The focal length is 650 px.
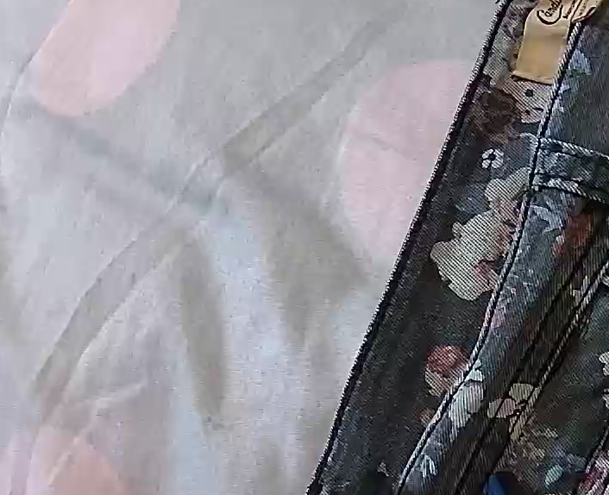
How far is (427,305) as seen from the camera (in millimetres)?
169

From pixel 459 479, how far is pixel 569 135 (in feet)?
0.32

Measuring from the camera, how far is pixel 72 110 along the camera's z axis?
0.23 m

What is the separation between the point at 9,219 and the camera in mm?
225

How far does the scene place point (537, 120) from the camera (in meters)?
0.17

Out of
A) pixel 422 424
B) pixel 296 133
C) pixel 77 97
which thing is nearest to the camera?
pixel 422 424

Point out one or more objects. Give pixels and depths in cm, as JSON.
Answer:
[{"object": "dotted bedsheet", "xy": [96, 191], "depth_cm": 21.6}]

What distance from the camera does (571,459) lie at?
0.15 metres

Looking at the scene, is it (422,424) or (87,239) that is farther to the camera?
(87,239)

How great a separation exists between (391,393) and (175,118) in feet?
0.39

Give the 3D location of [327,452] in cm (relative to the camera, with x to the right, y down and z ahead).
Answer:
(0.5, 5.3, 16.4)

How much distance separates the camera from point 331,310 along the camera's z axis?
177mm

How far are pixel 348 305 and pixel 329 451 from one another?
0.04 m

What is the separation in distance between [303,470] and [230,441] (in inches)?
0.88

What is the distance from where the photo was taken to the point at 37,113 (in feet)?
0.79

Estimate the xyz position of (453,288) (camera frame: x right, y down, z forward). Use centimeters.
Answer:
(3.9, 1.1, 16.8)

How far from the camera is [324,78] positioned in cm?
20.5

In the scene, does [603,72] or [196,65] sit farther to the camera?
[196,65]
